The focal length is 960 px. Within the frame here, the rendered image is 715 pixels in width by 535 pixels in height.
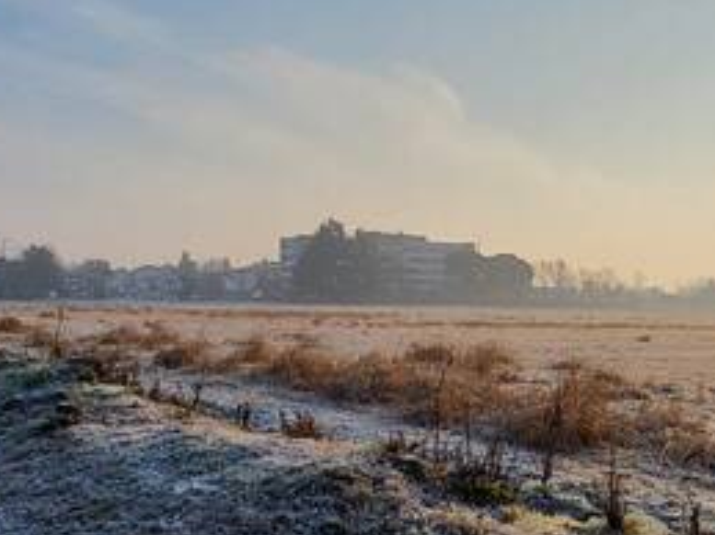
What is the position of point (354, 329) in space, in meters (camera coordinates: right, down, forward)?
(-0.10, 3.62, 53.61)

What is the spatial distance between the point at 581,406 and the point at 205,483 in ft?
19.2

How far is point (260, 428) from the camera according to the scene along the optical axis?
40.3 ft

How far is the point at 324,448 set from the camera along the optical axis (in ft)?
31.6

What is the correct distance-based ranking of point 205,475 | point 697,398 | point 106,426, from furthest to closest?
1. point 697,398
2. point 106,426
3. point 205,475

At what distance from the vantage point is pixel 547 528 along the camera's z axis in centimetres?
699

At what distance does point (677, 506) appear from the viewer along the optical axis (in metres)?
8.61

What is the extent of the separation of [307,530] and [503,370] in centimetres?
1598

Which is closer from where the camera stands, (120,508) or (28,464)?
(120,508)

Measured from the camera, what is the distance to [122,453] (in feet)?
31.5

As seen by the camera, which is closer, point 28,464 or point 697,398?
point 28,464

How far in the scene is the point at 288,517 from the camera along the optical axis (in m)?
7.11

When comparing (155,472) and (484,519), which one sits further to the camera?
(155,472)

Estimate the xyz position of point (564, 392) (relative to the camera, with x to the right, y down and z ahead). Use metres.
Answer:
(2.77, 1.70, 12.52)

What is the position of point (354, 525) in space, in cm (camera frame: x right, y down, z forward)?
(-2, 189, 680)

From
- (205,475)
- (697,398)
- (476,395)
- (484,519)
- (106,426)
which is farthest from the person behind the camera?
(697,398)

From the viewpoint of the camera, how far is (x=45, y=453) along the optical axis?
10189 millimetres

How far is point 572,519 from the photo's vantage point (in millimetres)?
7564

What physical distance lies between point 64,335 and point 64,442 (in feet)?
90.3

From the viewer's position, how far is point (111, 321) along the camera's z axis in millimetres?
54457

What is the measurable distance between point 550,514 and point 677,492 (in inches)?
89.6

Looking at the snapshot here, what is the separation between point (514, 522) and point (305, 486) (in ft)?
5.62

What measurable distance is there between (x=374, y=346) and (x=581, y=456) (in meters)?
24.4
